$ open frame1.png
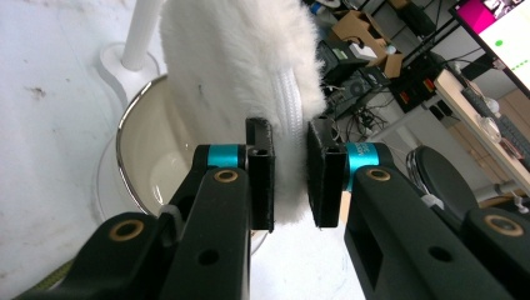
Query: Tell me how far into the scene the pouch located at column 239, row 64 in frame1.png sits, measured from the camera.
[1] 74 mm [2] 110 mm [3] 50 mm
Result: 2
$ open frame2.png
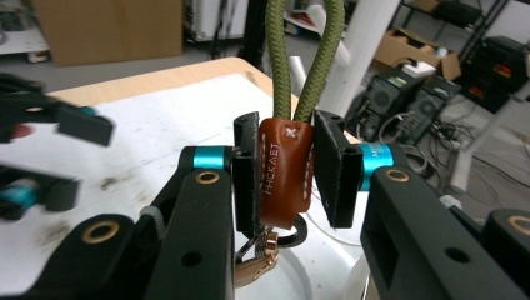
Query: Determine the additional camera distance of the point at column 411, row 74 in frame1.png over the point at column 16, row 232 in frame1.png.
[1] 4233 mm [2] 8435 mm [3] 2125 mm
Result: 3
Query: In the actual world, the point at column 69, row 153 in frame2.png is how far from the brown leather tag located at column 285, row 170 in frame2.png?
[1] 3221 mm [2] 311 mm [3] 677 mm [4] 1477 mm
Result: 2
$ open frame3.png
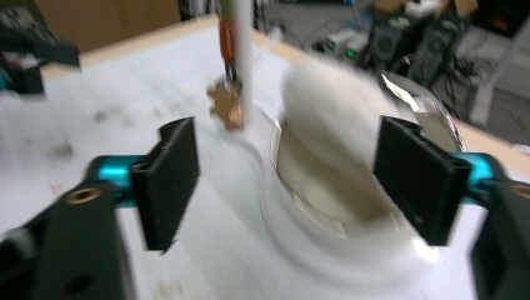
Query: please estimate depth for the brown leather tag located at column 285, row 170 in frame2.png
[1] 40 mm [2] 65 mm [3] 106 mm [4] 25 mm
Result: 3
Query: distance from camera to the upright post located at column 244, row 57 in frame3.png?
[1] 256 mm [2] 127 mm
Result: 1
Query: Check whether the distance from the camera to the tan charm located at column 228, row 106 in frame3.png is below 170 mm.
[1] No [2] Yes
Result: 1
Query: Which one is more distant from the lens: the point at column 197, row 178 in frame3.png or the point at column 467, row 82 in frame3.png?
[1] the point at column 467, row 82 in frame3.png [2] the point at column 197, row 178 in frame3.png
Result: 1
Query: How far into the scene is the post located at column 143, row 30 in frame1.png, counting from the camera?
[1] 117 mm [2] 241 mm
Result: 2
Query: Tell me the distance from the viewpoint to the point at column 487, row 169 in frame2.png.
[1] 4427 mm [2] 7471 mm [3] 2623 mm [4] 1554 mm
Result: 4
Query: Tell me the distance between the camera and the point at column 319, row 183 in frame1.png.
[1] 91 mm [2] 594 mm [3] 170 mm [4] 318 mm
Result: 1
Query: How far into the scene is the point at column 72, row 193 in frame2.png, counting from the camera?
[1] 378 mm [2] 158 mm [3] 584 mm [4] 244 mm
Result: 2
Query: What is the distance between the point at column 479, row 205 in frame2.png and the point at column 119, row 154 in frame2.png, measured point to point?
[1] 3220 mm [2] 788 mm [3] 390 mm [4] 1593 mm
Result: 4
